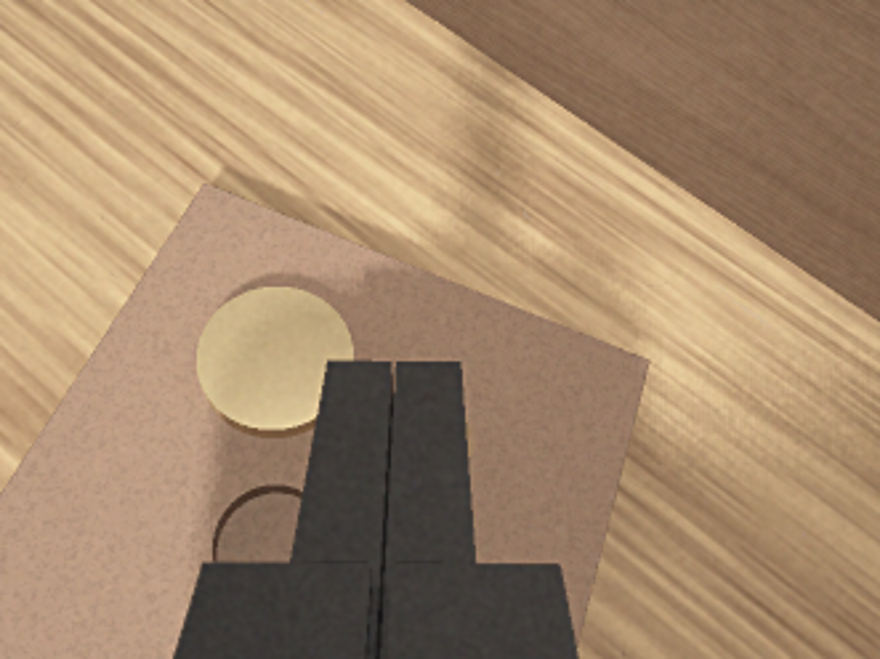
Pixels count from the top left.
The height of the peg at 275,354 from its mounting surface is 0.7 cm.
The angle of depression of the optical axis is 64 degrees.
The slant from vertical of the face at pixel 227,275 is 90 degrees.
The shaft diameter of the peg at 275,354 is 3.7 cm.
